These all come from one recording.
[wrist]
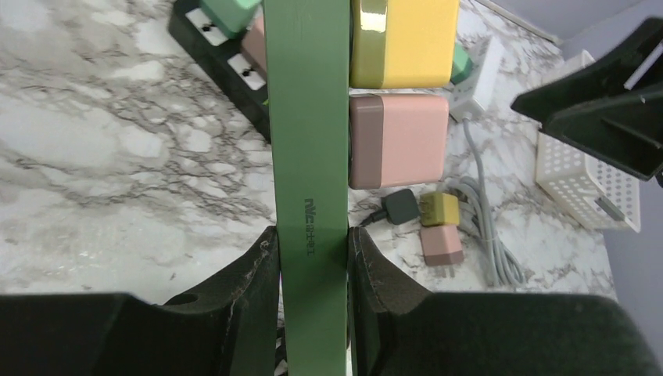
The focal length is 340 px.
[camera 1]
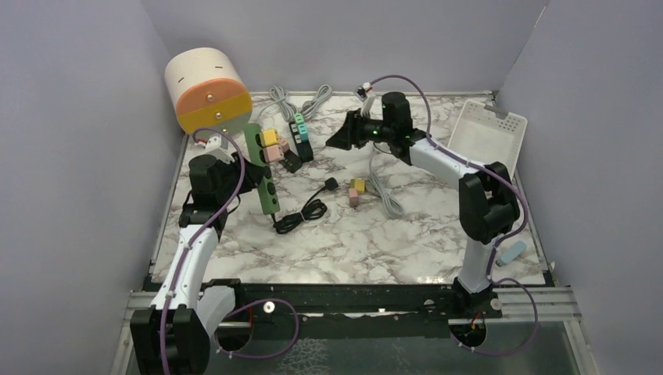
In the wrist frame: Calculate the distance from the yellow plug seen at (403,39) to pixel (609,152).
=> 19.9 centimeters
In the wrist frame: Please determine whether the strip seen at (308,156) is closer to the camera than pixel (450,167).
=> yes
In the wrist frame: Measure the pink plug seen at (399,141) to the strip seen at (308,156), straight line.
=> 4.5 centimeters
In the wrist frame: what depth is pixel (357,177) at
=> 14.7 centimeters
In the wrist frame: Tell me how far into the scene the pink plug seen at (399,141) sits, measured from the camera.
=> 14.6 centimeters
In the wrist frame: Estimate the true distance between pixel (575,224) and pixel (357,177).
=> 68.5 centimeters
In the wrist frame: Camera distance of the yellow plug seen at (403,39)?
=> 13.3 centimeters
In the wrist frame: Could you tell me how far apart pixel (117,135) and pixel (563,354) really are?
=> 31.2 centimeters
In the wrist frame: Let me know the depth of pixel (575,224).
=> 65.2 centimeters
